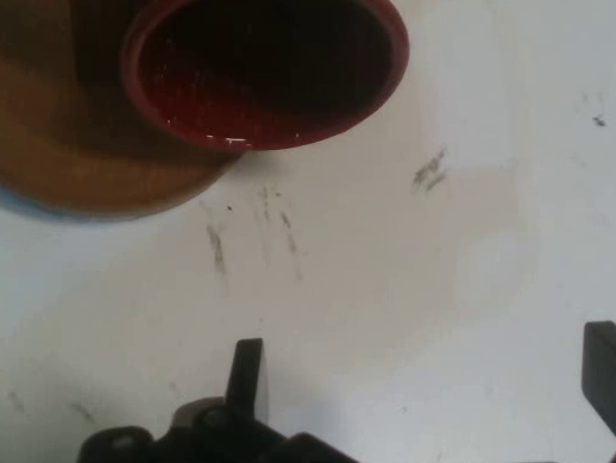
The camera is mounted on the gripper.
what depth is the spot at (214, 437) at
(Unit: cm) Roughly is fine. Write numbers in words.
twelve centimetres
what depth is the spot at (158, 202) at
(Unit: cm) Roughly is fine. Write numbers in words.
twenty-nine centimetres
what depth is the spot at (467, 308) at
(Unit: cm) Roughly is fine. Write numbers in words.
thirty-two centimetres
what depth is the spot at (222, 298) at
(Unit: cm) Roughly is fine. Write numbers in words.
twenty-nine centimetres
